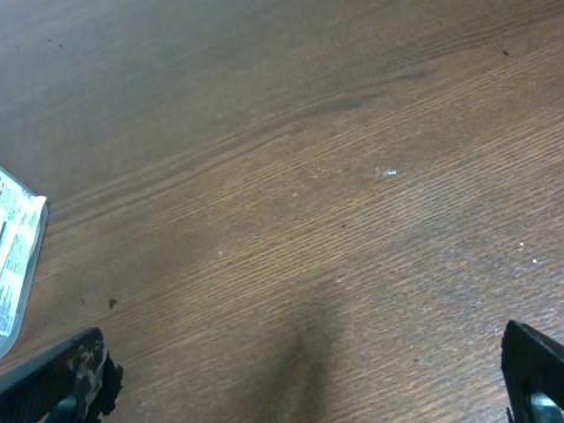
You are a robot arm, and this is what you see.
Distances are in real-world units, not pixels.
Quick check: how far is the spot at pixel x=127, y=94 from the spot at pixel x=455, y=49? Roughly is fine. 258 mm
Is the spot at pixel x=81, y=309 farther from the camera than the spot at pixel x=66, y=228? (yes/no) no
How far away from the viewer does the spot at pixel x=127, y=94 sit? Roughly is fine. 320 mm
